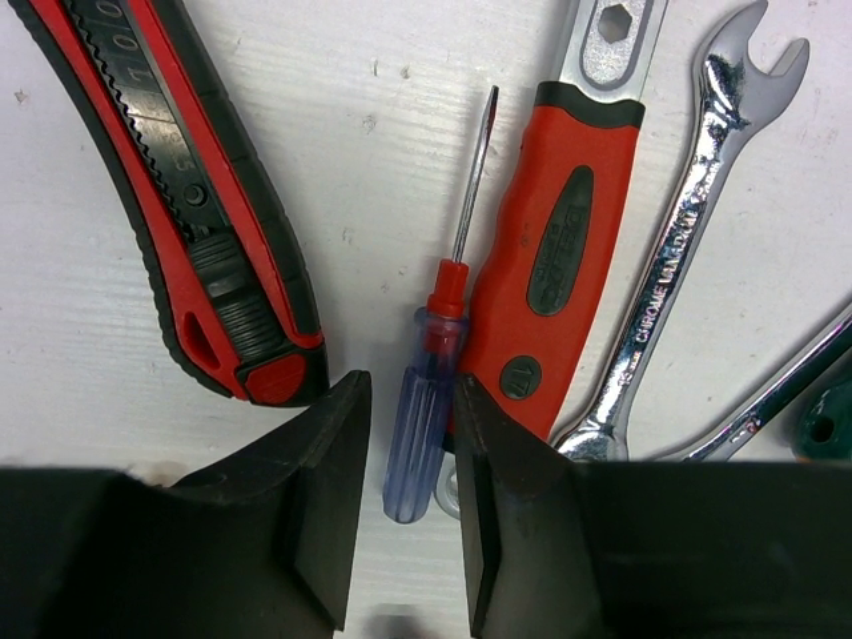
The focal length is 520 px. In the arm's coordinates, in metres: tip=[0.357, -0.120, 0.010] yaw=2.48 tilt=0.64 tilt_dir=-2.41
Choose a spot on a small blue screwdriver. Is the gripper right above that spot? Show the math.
Small blue screwdriver: at (424, 400)
Where the gripper would land: (408, 382)
Offset right in the image ≈ 0.004 m
Offset up in the image ≈ -0.006 m
Image right, in the arm's axes = (cos(yaw), sin(yaw)) = (cos(2.48), sin(2.48)) = (-0.789, 0.614)
Image up, in the arm's axes = (-sin(yaw), cos(yaw)) = (-0.614, -0.789)
Move = offset right × image right + offset up × image up = 0.004 × (-0.789, 0.614) + (-0.006) × (-0.614, -0.789) = (0.001, 0.007) m
Target = tip + move = (0.357, -0.120) + (0.001, 0.007) = (0.358, -0.113) m
Length of the move = √(0.001² + 0.007²) = 0.007 m
Lined up (within 0.02 m)? 0.007 < 0.02, so yes
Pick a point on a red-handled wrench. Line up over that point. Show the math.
Red-handled wrench: at (553, 253)
Where the gripper would land: (408, 382)
Offset right in the image ≈ 0.040 m
Offset up in the image ≈ 0.037 m
Image right, in the arm's axes = (cos(yaw), sin(yaw)) = (cos(2.48), sin(2.48)) = (-0.789, 0.614)
Image up, in the arm's axes = (-sin(yaw), cos(yaw)) = (-0.614, -0.789)
Move = offset right × image right + offset up × image up = 0.040 × (-0.789, 0.614) + 0.037 × (-0.614, -0.789) = (-0.054, -0.005) m
Target = tip + move = (0.357, -0.120) + (-0.054, -0.005) = (0.303, -0.125) m
Length of the move = √((-0.054)² + (-0.005)²) = 0.054 m
Lined up before the move (within 0.02 m)? 0.054 ≥ 0.02, so no
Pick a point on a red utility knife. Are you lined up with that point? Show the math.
Red utility knife: at (187, 199)
Where the gripper would land: (408, 382)
Offset right in the image ≈ -0.054 m
Offset up in the image ≈ 0.052 m
Image right, in the arm's axes = (cos(yaw), sin(yaw)) = (cos(2.48), sin(2.48)) = (-0.789, 0.614)
Image up, in the arm's axes = (-sin(yaw), cos(yaw)) = (-0.614, -0.789)
Move = offset right × image right + offset up × image up = -0.054 × (-0.789, 0.614) + 0.052 × (-0.614, -0.789) = (0.011, -0.074) m
Target = tip + move = (0.357, -0.120) + (0.011, -0.074) = (0.368, -0.194) m
Length of the move = √(0.011² + (-0.074)²) = 0.075 m
Lined up (within 0.02 m)? 0.075 ≥ 0.02, so no
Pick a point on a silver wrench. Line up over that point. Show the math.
Silver wrench: at (678, 253)
Where the gripper would land: (408, 382)
Offset right in the image ≈ 0.083 m
Offset up in the image ≈ 0.035 m
Image right, in the arm's axes = (cos(yaw), sin(yaw)) = (cos(2.48), sin(2.48)) = (-0.789, 0.614)
Image up, in the arm's axes = (-sin(yaw), cos(yaw)) = (-0.614, -0.789)
Move = offset right × image right + offset up × image up = 0.083 × (-0.789, 0.614) + 0.035 × (-0.614, -0.789) = (-0.087, 0.023) m
Target = tip + move = (0.357, -0.120) + (-0.087, 0.023) = (0.270, -0.097) m
Length of the move = √((-0.087)² + 0.023²) = 0.090 m
Lined up before the move (within 0.02 m)? 0.090 ≥ 0.02, so no
